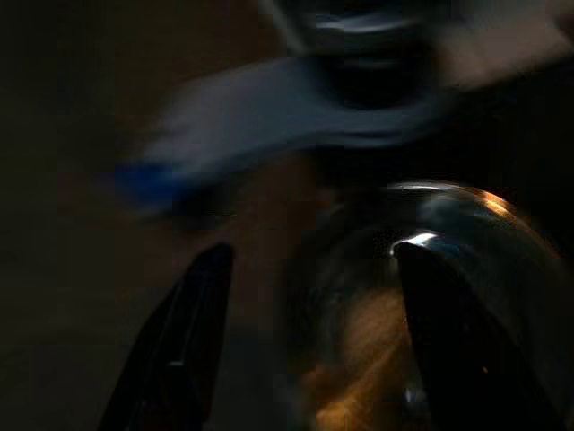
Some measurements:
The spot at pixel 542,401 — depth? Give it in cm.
approximately 6.2 centimeters

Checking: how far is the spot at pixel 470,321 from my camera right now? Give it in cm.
approximately 7.7 centimeters

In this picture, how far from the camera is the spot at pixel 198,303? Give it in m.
approximately 0.083 meters

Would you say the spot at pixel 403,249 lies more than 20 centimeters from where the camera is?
no

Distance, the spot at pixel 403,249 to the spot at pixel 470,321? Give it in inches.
approximately 1.5 inches

